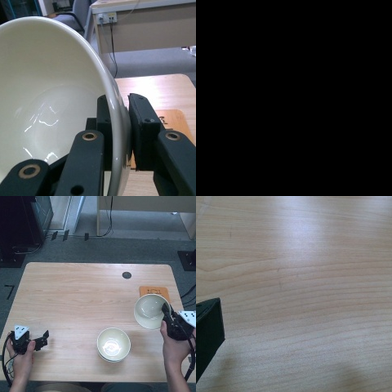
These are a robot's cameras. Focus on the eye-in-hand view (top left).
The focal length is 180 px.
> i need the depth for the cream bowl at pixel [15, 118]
Around 18.2 centimetres
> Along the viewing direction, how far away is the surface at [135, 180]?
Around 25.4 centimetres
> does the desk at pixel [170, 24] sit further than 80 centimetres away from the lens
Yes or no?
Yes
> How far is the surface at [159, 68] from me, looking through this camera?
Around 194.0 centimetres
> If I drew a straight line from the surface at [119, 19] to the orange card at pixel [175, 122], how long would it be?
Around 129.8 centimetres
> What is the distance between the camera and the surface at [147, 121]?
Around 7.5 centimetres
